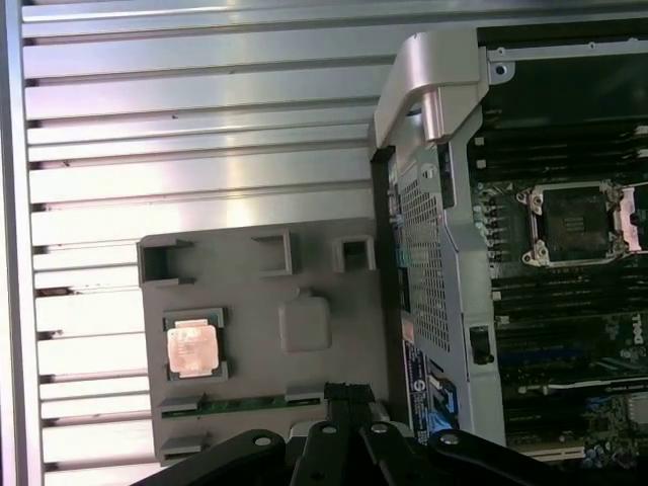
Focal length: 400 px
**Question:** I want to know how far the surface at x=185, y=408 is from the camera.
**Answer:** 337 mm

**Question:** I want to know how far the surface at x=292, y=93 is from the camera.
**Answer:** 380 mm

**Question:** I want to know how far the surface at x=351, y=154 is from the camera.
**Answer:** 379 mm

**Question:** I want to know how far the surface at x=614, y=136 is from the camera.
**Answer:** 364 mm

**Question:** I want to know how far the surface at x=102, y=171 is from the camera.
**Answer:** 372 mm

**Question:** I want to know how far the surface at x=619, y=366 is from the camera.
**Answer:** 306 mm

